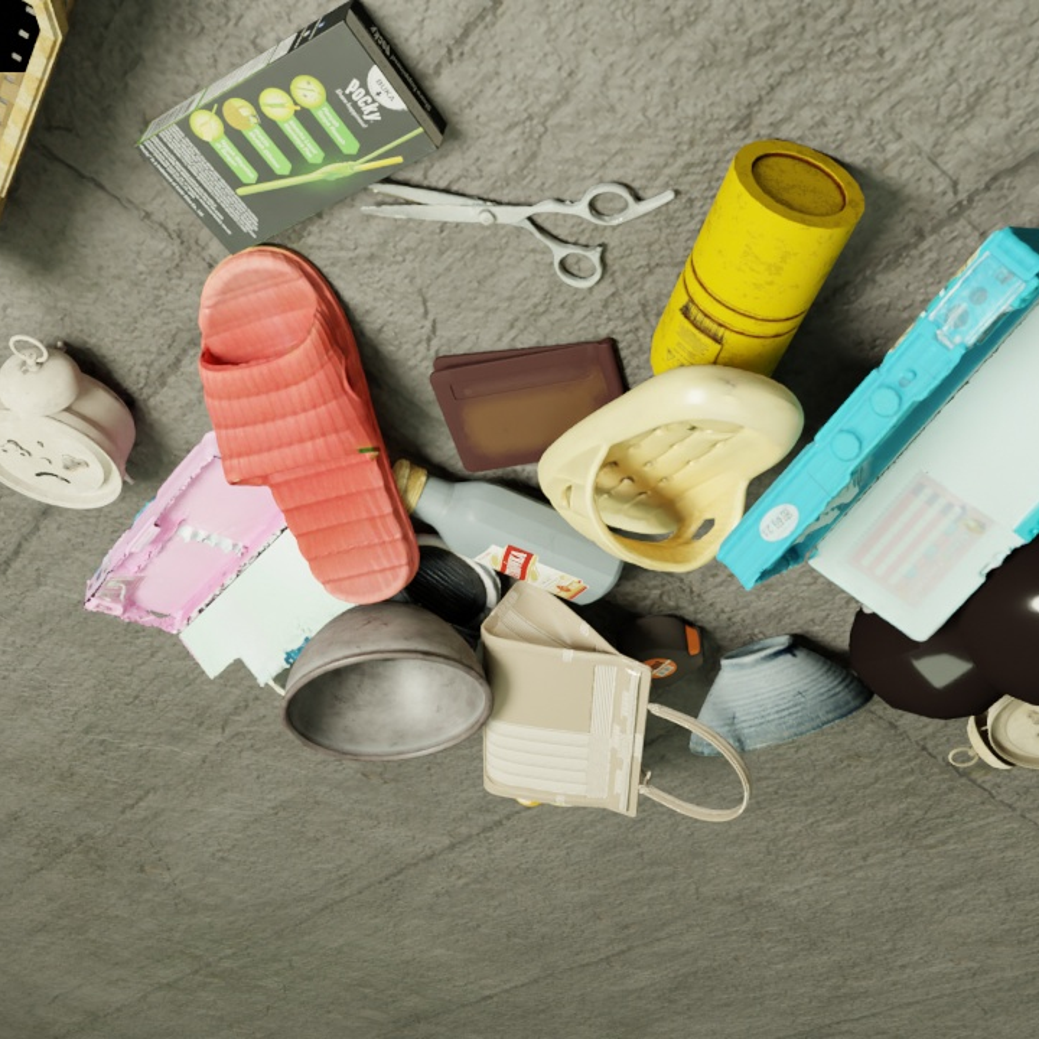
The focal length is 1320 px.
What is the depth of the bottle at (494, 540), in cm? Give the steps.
Edges: (396, 483), (620, 577)
Physical size ~ 16.2 cm
Size in the image = sqrt((620 - 396)**2 + (577 - 483)**2) = 243 px
Distance from the camera = focal length * physical size / size in the image = 1320 * 16.2 / 243 = 88.0 cm
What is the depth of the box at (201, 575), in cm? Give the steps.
Edges: (138, 512), (298, 653)
Physical size ~ 15.6 cm
Size in the image = sqrt((298 - 138)**2 + (653 - 512)**2) = 213 px
Distance from the camera = focal length * physical size / size in the image = 1320 * 15.6 / 213 = 96.7 cm
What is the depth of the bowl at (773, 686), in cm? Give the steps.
Edges: (700, 721), (841, 662)
Physical size ~ 10.9 cm
Size in the image = sqrt((841 - 700)**2 + (721 - 662)**2) = 153 px
Distance from the camera = focal length * physical size / size in the image = 1320 * 10.9 / 153 = 94.0 cm
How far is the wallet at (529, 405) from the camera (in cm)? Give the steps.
Edges: (440, 409), (628, 388)
Physical size ~ 11.8 cm
Size in the image = sqrt((628 - 440)**2 + (409 - 388)**2) = 189 px
Distance from the camera = focal length * physical size / size in the image = 1320 * 11.8 / 189 = 82.4 cm
